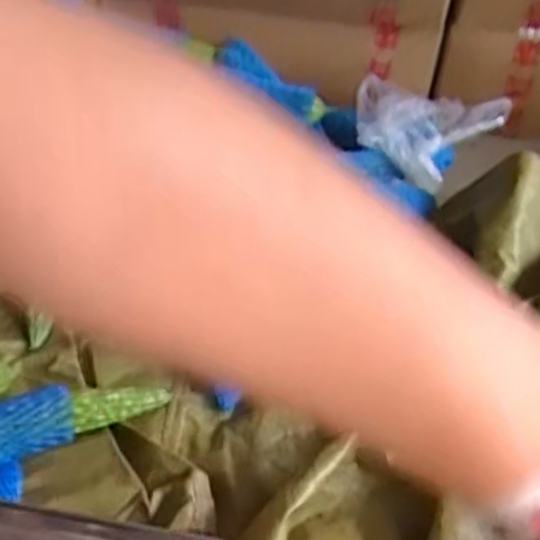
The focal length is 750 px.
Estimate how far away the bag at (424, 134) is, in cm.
106.5
